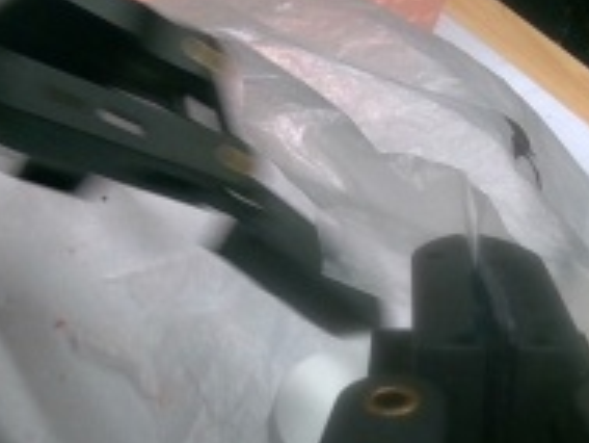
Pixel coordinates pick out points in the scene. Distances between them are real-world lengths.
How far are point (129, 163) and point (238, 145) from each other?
0.02 m

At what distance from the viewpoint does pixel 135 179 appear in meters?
0.12

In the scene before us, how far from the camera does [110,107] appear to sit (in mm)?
123

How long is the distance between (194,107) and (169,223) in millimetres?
148

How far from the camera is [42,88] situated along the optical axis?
4.91 inches

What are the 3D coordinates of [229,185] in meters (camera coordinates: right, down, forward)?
(-0.011, -0.006, 0.124)

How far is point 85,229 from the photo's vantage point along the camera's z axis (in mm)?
276

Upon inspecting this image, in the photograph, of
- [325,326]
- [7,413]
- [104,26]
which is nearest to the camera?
[104,26]

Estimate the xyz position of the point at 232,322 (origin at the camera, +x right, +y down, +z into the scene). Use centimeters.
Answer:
(-2.2, 3.7, 25.4)

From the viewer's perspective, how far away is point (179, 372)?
0.24m

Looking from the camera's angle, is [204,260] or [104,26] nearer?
[104,26]

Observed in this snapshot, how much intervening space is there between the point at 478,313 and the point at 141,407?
16.2 cm

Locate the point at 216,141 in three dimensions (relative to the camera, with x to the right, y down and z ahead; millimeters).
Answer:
(-13, -14, 124)

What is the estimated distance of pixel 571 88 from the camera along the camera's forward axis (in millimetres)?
458

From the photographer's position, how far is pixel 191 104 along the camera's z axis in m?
0.14

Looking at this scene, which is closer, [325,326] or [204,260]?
[325,326]

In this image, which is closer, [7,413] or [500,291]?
[500,291]

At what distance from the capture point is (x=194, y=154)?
118 millimetres

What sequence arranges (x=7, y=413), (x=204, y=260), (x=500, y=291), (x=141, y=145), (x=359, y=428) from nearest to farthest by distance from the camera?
(x=359, y=428)
(x=500, y=291)
(x=141, y=145)
(x=7, y=413)
(x=204, y=260)

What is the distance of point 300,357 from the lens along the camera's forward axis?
0.25 meters

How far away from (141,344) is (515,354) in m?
0.18

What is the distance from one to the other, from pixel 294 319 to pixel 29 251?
9.8 cm

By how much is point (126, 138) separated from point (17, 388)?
141mm
